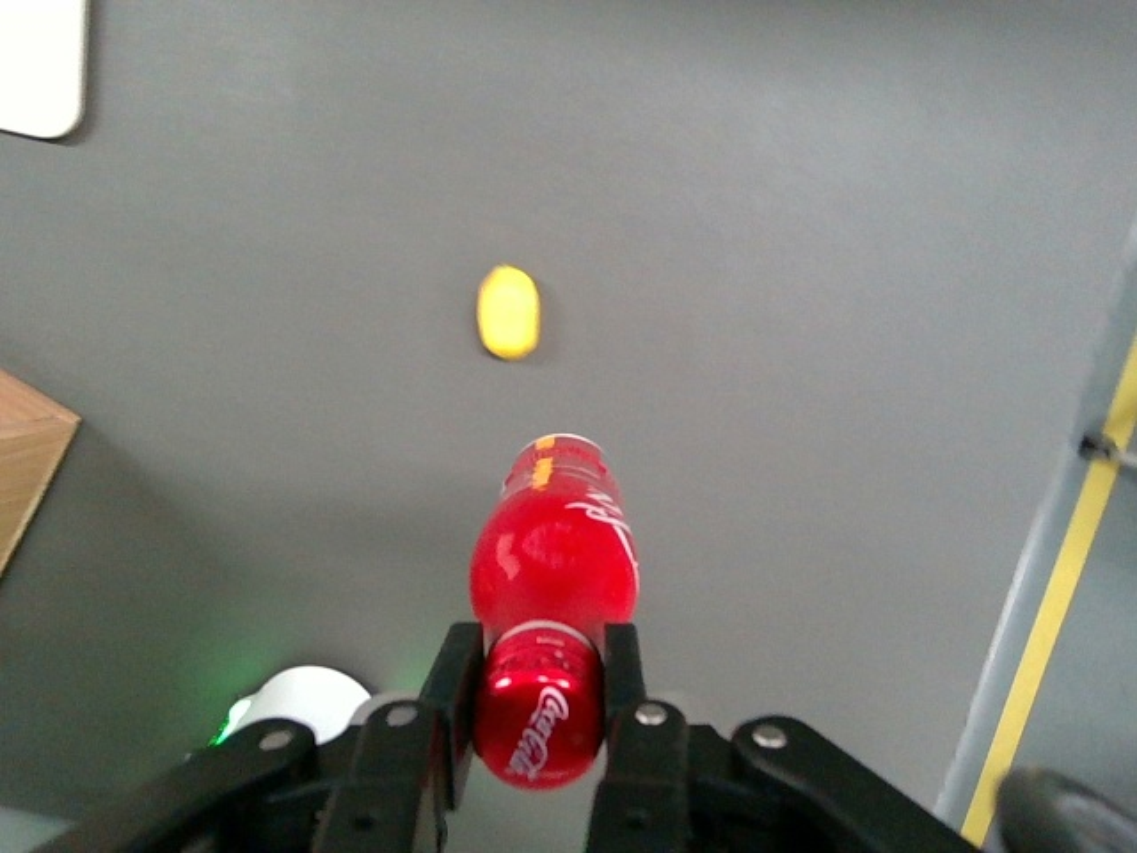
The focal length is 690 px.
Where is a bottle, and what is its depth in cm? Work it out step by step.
Pixel: (555, 569)
Edge pixels: (475, 611), (631, 611)
Size in the image = 631 − 475 = 156 px
Actual size ≈ 4.0 cm
Depth = focal length × actual size ÷ size in the image = 690 × 4.0 ÷ 156 = 17.7 cm
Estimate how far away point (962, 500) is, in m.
0.67
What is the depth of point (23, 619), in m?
0.73
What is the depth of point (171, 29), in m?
0.61
